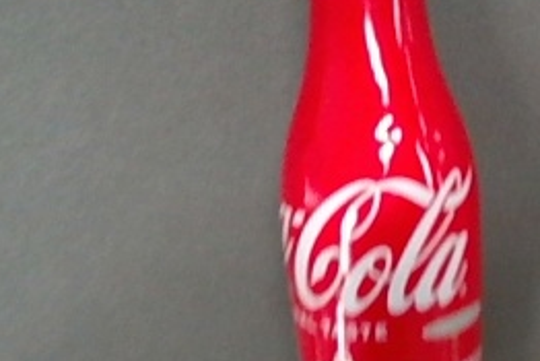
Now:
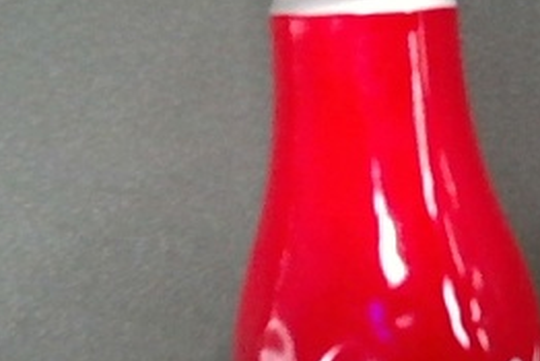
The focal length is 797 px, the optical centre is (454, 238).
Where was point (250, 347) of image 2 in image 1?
[295, 160]
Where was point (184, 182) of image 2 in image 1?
[237, 79]
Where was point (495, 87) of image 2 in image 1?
[444, 17]
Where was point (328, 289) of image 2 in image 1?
[346, 122]
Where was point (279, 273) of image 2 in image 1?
[316, 115]
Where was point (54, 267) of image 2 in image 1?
[147, 137]
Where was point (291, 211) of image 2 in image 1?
[323, 79]
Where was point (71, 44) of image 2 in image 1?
out of view
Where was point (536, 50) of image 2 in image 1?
out of view
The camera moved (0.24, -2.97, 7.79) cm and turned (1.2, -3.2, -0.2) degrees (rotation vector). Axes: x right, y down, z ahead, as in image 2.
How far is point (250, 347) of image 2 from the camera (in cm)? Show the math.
In image 1: (295, 160)
Lens distortion: small
Without the rotation = (295, 160) rotated by (-1.2, 3.2, 0.2) degrees = (341, 177)
Shift in y = 177 - 347 = -170 px
Pixels from centre = 177 - 238 = -61 px
Depth = (focal length × move down - pixels from centre × move ahead) / shift = (797 × (-2.97) - (-61) × 7.79) / (-170) = (-2367.09 - (-475.19)) / (-170) = -1891.9 / (-170) = 11.1 cm
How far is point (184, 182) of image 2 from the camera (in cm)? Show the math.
In image 1: (237, 79)
Lens distortion: small
Without the rotation = (237, 79) rotated by (-1.2, 3.2, 0.2) degrees = (285, 98)
Shift in x = 285 - 184 = 101 px
Pixels from centre = 285 - 454 = -169 px
Depth = (focal length × move right - pixels from centre × move ahead) / shift = (797 × 0.24 - (-169) × 7.79) / 101 = (191.28 - (-1316.51)) / 101 = 1507.79 / 101 = 14.9 cm
